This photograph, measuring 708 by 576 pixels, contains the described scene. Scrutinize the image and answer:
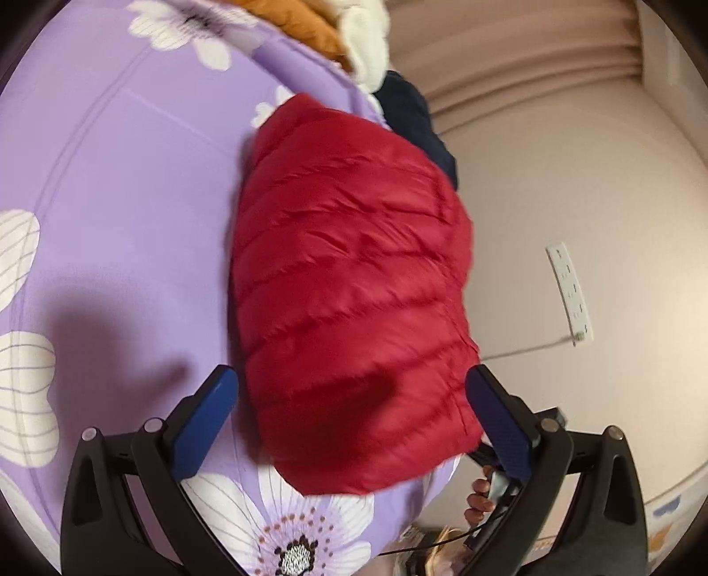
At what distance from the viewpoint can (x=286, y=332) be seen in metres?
0.151

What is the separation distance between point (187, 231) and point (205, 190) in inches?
1.79

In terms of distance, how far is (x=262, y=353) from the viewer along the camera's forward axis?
153 mm

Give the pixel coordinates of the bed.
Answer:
(124, 186)

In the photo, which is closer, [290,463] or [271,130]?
[290,463]

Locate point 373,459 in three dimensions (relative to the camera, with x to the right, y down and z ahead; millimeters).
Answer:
(9, 86, 119)

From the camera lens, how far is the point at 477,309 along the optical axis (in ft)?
3.385

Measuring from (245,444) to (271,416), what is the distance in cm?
4.2

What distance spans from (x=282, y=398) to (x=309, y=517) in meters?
0.134

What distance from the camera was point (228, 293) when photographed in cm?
19.3

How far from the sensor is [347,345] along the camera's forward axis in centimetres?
14.2

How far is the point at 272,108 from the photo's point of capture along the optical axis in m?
0.302

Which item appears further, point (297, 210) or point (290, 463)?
point (297, 210)

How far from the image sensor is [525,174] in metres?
1.018

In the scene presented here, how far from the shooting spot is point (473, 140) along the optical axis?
1227mm

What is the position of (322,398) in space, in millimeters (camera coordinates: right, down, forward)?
(-17, 58, 137)

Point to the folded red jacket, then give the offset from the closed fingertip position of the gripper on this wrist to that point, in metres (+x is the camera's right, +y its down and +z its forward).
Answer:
(354, 288), offset (0.000, -0.035, 0.019)

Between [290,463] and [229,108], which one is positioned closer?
[290,463]
